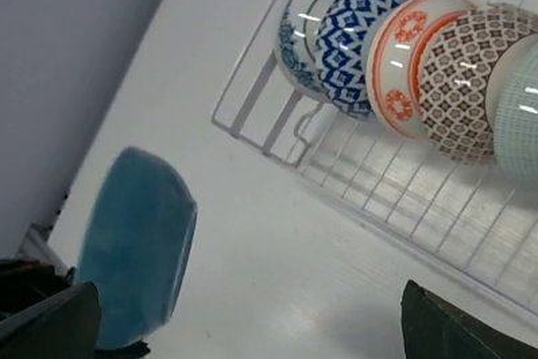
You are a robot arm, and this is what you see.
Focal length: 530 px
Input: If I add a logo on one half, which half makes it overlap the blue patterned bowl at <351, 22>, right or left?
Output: right
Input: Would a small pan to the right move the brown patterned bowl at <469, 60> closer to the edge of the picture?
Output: no
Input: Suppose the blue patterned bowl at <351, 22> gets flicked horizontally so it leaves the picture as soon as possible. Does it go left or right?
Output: right
